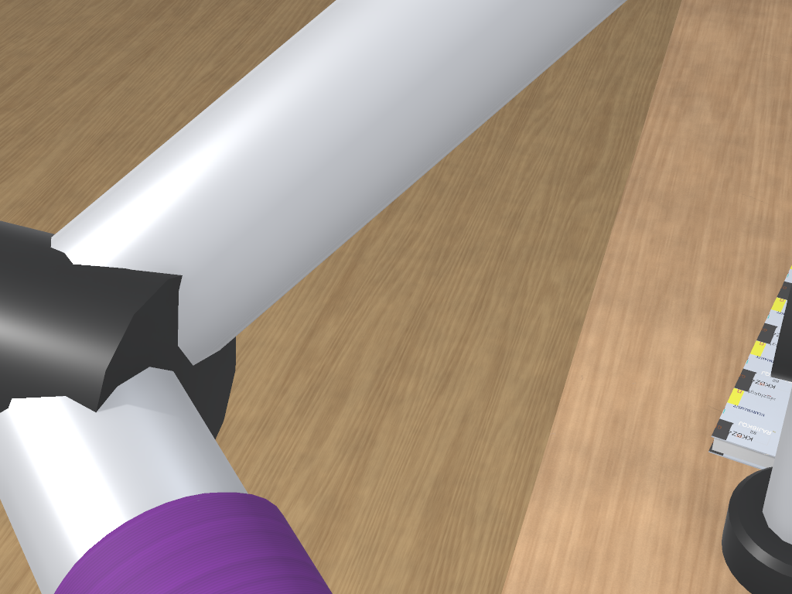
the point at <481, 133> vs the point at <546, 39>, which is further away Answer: the point at <481, 133>
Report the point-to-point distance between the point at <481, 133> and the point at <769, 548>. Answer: roughly 2082 millimetres
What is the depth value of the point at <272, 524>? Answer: roughly 244 millimetres
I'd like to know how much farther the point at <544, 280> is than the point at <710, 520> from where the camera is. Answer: roughly 1523 millimetres
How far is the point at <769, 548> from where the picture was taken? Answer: roughly 615 millimetres
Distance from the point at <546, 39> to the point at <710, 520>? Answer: roughly 449 millimetres
